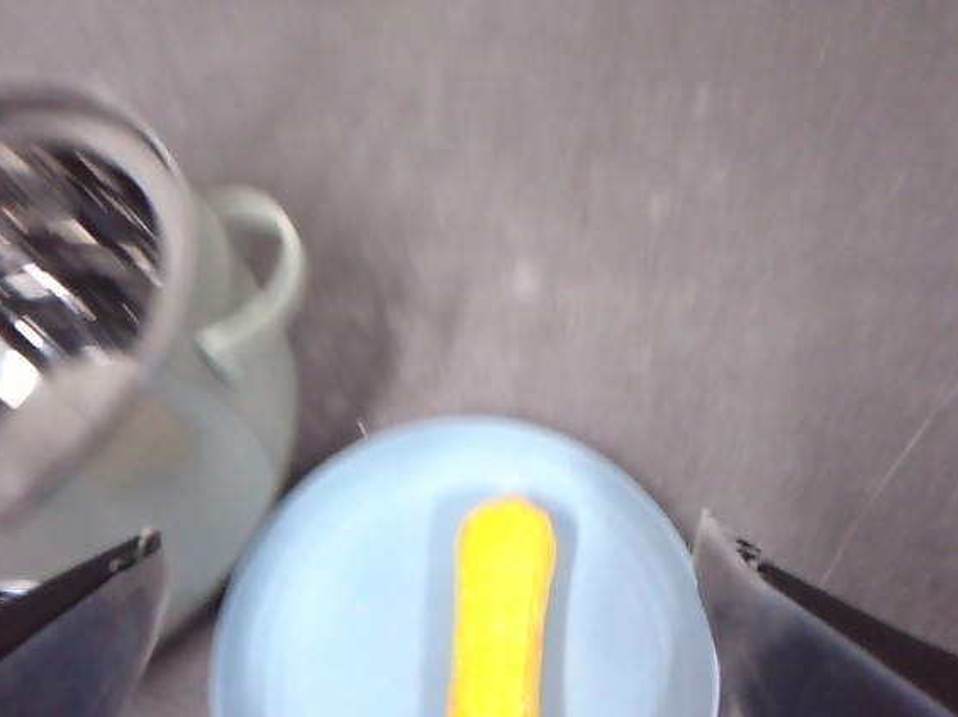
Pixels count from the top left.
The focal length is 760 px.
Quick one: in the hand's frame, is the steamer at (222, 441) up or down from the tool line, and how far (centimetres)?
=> down 4.9 cm
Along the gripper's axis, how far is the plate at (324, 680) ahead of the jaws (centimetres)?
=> 14.5 cm
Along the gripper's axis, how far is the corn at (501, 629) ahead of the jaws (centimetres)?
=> 12.3 cm
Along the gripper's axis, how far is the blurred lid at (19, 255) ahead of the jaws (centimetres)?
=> 25.7 cm
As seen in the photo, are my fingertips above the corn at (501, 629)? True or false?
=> true
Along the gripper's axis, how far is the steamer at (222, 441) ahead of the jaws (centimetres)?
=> 15.8 cm
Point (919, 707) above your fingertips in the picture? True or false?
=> false
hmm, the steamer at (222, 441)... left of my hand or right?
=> left
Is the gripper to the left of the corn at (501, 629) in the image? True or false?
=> true
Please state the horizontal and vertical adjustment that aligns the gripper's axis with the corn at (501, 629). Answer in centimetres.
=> right 2.4 cm, then down 11.1 cm
